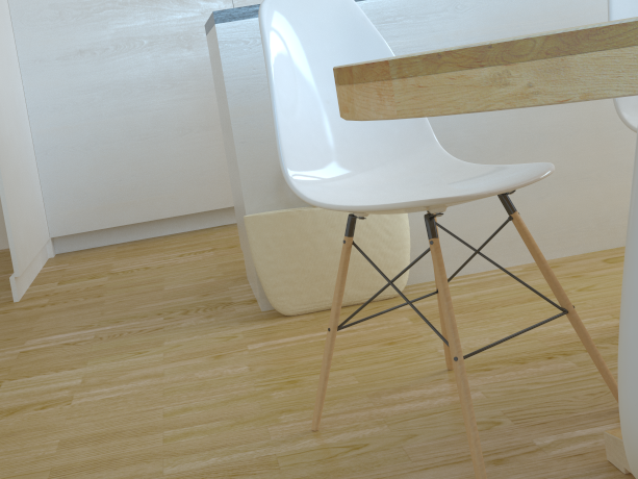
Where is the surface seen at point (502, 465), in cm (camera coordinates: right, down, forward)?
(31, 39, 168)

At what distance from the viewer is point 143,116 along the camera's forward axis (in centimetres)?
453

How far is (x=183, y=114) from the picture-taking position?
4.56 meters

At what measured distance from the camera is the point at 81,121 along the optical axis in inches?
176

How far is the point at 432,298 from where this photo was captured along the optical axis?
9.20 feet

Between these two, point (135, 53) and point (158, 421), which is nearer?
point (158, 421)

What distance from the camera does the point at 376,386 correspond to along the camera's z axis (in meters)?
2.14

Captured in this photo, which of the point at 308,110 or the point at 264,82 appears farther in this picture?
the point at 264,82

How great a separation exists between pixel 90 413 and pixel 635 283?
1955 mm

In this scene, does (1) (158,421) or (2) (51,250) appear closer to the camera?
(1) (158,421)

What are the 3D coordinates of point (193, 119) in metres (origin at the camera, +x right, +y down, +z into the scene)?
(-0.63, -0.60, 4.57)

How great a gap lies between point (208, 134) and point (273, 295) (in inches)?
77.5

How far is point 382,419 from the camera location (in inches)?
76.8

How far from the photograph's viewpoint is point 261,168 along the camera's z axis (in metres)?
2.86

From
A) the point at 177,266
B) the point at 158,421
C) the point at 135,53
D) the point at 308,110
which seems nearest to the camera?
the point at 308,110

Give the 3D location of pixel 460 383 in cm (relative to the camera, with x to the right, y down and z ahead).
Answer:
(24, 24, 162)

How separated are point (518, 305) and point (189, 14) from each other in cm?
257

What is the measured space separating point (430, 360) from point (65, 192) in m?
2.78

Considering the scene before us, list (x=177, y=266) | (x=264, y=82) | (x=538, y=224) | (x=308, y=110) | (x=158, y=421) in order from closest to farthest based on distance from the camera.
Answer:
1. (x=308, y=110)
2. (x=158, y=421)
3. (x=264, y=82)
4. (x=538, y=224)
5. (x=177, y=266)

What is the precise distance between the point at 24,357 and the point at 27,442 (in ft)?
2.46

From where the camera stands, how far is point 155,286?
3524 millimetres

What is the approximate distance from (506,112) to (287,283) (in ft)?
2.91

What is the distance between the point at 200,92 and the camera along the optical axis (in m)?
4.55
